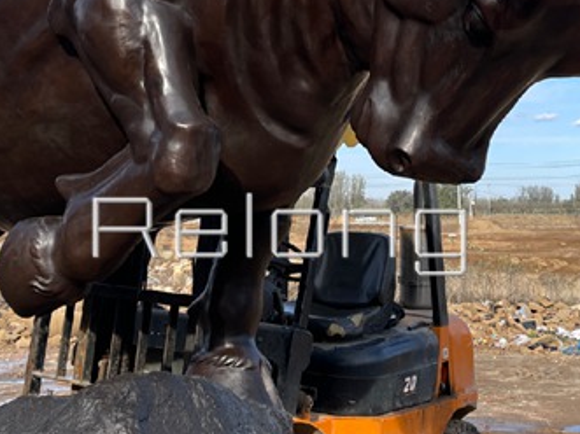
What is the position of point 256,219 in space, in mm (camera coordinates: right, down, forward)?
(-71, 4, 2402)

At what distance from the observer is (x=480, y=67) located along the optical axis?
6.13 feet

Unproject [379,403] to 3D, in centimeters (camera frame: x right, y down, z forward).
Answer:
(50, 103, 644)

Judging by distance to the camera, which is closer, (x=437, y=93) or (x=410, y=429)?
(x=437, y=93)

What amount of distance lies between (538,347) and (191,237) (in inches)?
510

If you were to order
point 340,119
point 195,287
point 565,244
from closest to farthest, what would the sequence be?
point 340,119
point 195,287
point 565,244

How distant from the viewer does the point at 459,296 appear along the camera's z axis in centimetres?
1926

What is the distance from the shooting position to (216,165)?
2.06 meters

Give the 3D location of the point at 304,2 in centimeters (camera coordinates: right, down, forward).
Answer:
(3, -40, 205)

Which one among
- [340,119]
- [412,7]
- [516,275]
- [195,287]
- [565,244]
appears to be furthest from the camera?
[565,244]

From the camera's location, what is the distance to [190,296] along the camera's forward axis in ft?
10.4

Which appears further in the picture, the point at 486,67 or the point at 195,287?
the point at 195,287

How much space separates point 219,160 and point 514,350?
13.5 m

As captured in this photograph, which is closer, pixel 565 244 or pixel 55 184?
pixel 55 184

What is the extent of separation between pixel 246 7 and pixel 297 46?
120mm

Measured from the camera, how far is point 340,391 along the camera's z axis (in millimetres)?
6389

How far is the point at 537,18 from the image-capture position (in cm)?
181

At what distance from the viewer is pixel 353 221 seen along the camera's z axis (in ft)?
10.5

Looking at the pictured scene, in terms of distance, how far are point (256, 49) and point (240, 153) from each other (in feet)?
0.69

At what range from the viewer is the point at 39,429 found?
2111mm

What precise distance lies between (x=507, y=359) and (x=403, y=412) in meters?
8.18

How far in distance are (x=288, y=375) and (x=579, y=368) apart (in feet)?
29.0

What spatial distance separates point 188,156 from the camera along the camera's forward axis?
199 centimetres
